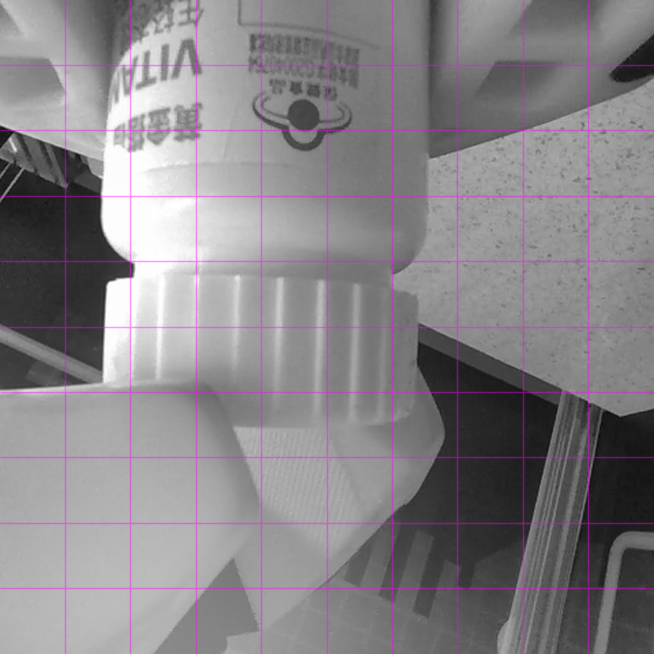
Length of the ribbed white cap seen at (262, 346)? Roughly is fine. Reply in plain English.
The maximum extent of the ribbed white cap seen at (262, 346) is roughly 4 centimetres.

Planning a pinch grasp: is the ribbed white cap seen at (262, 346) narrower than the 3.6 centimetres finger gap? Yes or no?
yes

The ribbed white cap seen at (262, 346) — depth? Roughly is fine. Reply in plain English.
From the viewpoint of this photo, the ribbed white cap seen at (262, 346) is 5 centimetres away.

